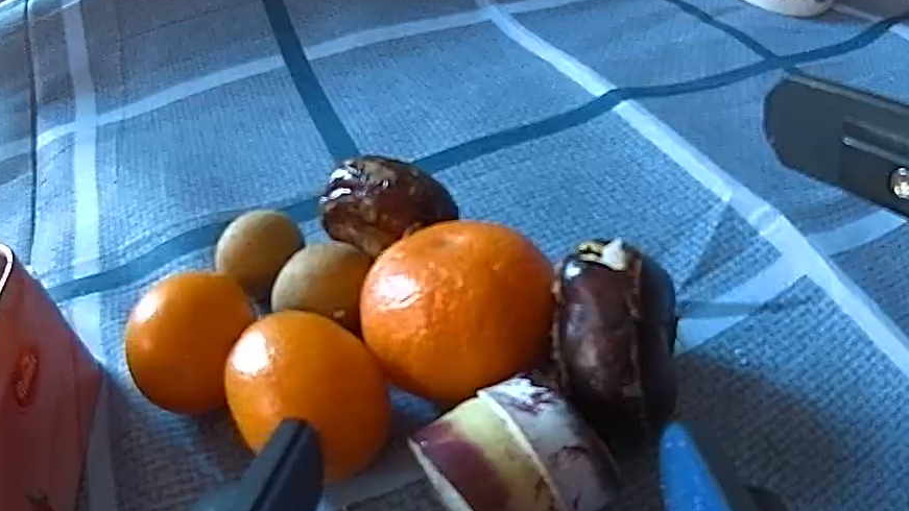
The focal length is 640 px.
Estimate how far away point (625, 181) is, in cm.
21.2
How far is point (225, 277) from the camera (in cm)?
15.7
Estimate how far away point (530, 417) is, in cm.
11.6
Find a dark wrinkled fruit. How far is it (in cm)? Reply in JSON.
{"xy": [386, 205], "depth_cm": 16.2}
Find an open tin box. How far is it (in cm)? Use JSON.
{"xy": [19, 388], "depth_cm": 12.1}
